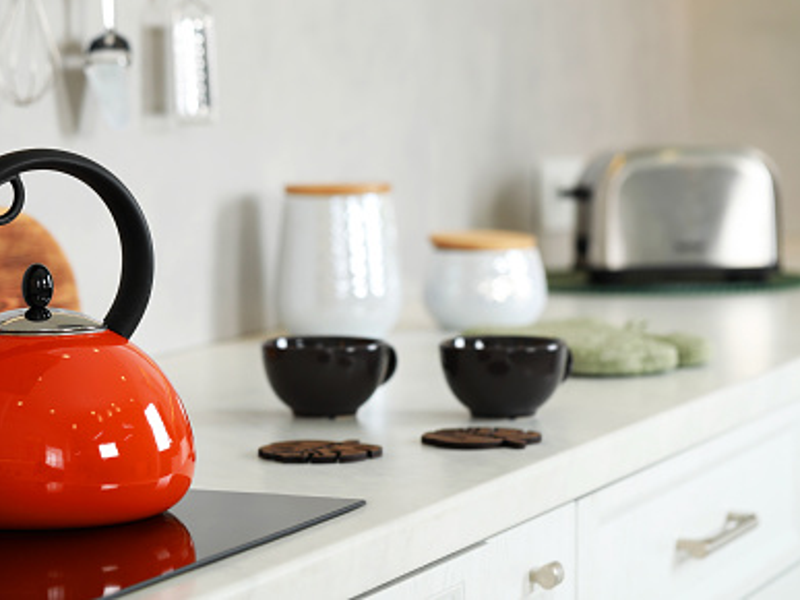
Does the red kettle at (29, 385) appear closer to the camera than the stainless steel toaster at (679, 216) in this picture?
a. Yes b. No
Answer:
a
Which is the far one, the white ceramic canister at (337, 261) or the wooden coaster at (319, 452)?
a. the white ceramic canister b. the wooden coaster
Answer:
a
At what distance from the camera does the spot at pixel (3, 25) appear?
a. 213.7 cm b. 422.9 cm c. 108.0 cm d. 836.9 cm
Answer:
a
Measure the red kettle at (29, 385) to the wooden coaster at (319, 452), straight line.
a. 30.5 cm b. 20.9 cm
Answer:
a
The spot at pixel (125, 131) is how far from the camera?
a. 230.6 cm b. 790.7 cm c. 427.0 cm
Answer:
a
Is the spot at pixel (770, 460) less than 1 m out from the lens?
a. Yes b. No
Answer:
b
